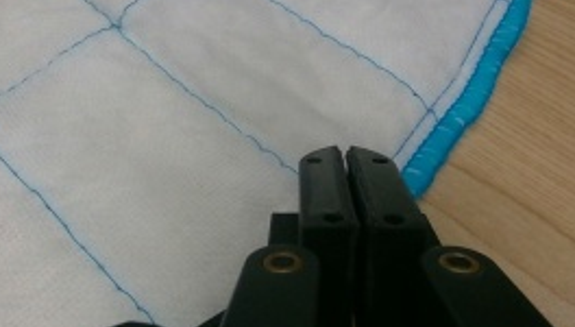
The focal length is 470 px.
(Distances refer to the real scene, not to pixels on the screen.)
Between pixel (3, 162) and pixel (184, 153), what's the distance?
Somewhere around 45 mm.
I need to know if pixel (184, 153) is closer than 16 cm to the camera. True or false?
True
